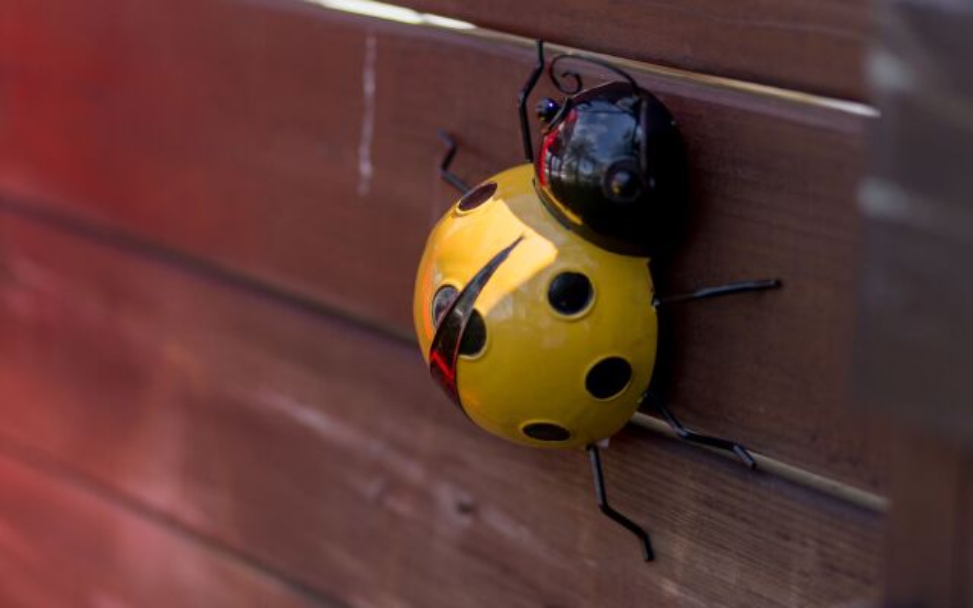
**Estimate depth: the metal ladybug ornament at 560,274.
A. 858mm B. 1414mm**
A. 858mm

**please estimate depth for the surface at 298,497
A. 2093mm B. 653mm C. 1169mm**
C. 1169mm

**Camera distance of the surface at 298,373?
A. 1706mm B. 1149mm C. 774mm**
B. 1149mm

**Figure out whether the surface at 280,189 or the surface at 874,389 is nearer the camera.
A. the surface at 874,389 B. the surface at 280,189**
A. the surface at 874,389

